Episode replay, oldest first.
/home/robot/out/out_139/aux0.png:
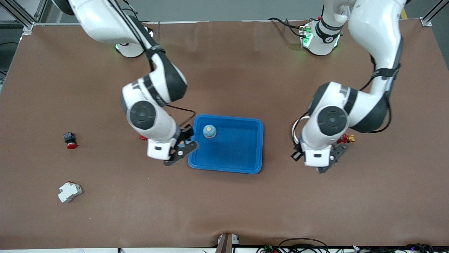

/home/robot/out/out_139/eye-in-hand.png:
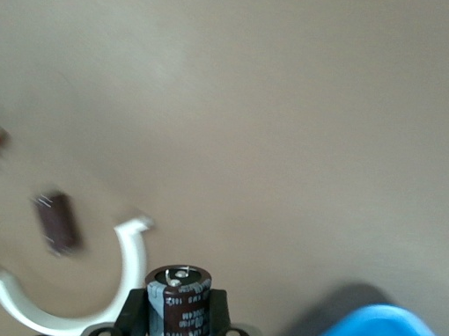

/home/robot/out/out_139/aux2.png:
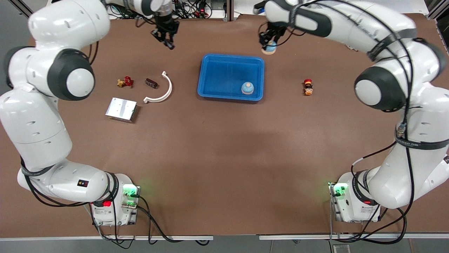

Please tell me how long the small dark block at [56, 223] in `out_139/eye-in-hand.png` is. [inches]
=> 2.5 inches.
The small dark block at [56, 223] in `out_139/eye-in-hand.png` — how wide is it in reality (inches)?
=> 1.3 inches.
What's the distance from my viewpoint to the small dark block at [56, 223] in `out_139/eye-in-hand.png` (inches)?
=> 13.4 inches.
